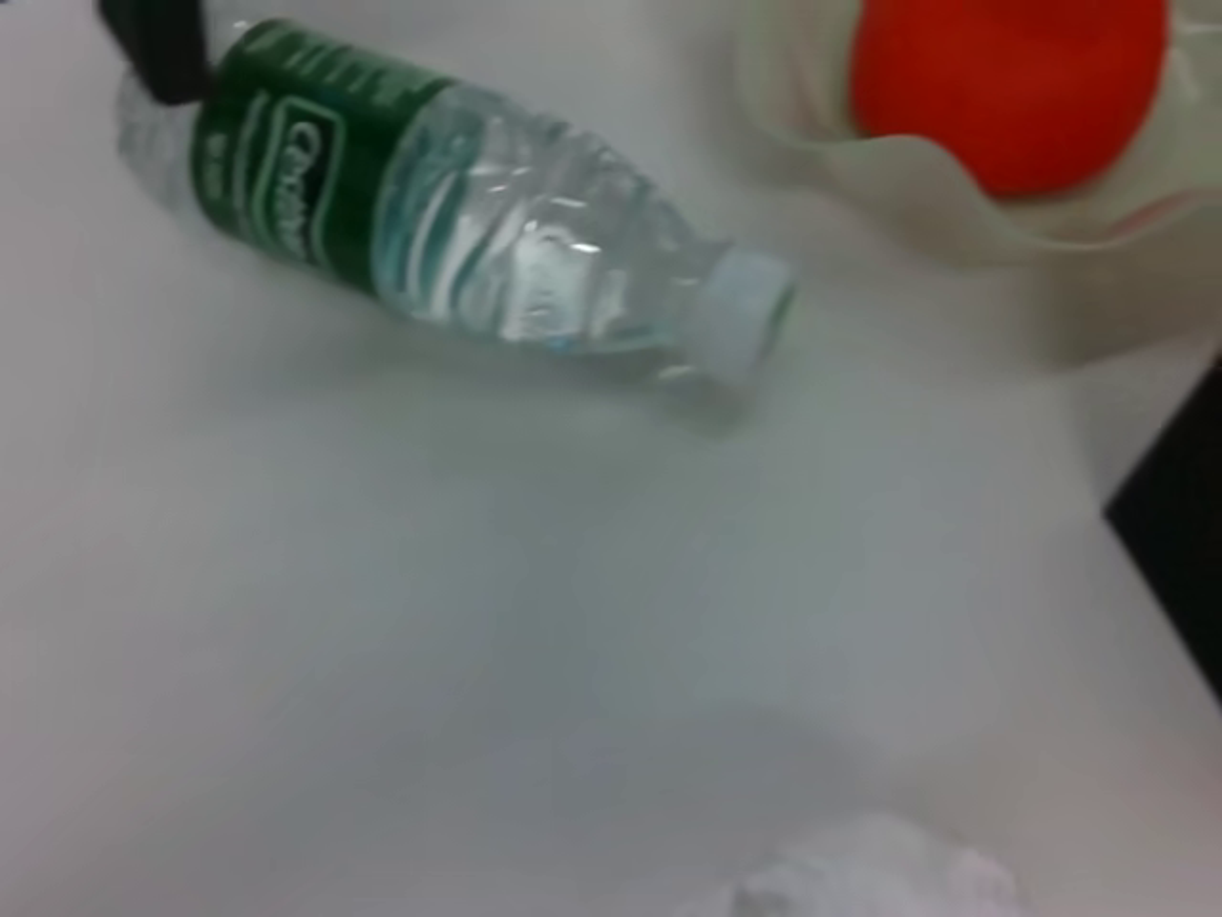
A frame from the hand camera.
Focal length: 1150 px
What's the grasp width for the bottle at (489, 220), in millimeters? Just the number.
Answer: 57
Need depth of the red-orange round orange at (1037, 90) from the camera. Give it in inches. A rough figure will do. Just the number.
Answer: 12
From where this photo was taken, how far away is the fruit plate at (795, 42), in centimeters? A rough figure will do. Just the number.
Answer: 36
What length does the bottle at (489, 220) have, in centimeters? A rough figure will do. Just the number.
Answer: 17
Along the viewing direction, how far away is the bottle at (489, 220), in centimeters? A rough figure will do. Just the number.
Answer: 28
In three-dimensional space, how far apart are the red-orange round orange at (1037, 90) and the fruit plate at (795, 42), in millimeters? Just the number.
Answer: 78
